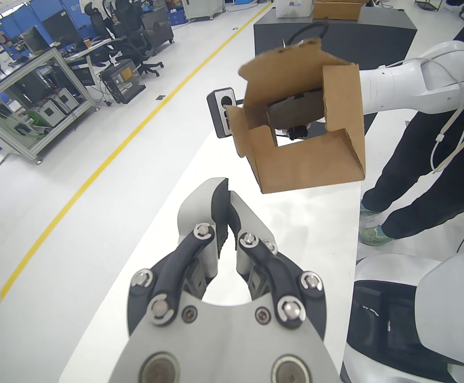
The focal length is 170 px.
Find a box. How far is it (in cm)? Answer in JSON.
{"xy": [324, 83], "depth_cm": 9.9}
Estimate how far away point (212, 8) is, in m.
4.34
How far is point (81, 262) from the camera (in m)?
1.28
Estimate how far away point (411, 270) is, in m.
0.64
